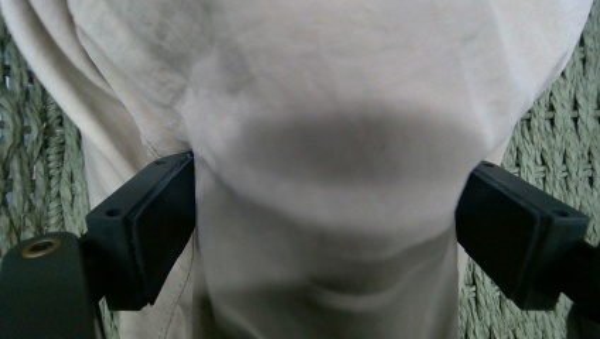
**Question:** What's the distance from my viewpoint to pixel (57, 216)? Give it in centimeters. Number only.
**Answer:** 13.5

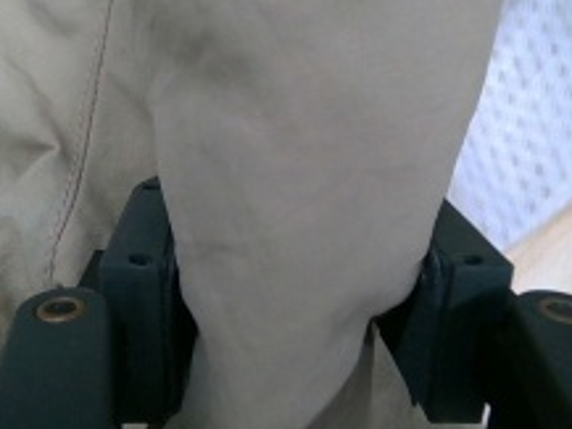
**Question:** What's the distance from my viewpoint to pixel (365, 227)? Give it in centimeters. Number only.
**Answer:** 7.3

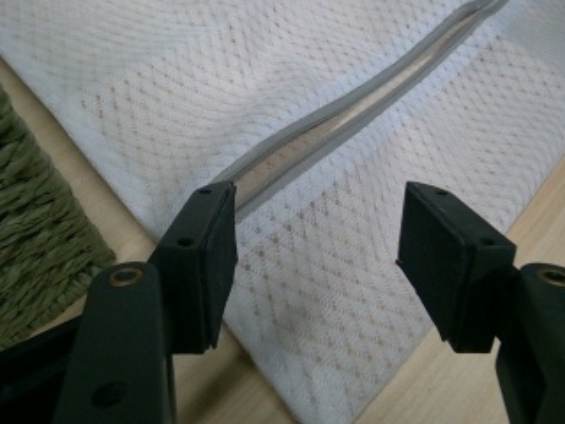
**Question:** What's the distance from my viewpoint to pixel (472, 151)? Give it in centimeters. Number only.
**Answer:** 17.9

